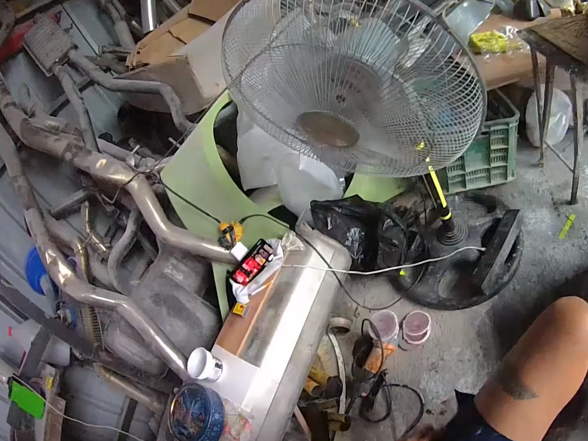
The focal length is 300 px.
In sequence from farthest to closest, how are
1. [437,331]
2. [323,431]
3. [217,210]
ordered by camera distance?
1. [217,210]
2. [437,331]
3. [323,431]

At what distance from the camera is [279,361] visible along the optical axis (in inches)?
30.33

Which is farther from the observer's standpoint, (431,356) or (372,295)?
(372,295)

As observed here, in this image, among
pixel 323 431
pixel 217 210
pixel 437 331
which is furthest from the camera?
pixel 217 210

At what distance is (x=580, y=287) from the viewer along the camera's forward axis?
1.692 feet

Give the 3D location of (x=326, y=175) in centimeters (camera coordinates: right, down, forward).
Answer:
(12.0, -16.5, 109.8)

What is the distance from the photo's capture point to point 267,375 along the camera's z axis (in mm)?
736

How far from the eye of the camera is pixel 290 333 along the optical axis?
822mm

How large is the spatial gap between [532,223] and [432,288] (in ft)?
1.44

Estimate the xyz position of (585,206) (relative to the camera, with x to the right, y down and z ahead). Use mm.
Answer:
(1009, -46, 674)

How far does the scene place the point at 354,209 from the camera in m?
1.02

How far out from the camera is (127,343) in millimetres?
1186

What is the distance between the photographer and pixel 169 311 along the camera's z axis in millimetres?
1057

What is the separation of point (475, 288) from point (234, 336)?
75.8cm

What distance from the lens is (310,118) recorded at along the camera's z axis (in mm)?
488

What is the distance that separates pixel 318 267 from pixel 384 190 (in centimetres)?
49.7

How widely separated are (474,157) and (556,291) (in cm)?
57.0

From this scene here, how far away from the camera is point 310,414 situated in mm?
778

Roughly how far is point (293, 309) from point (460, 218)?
2.108ft

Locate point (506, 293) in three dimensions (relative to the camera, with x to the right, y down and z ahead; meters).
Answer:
(0.636, 0.235, 0.726)

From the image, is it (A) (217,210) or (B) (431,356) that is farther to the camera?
(A) (217,210)

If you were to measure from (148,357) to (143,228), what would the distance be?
754 millimetres
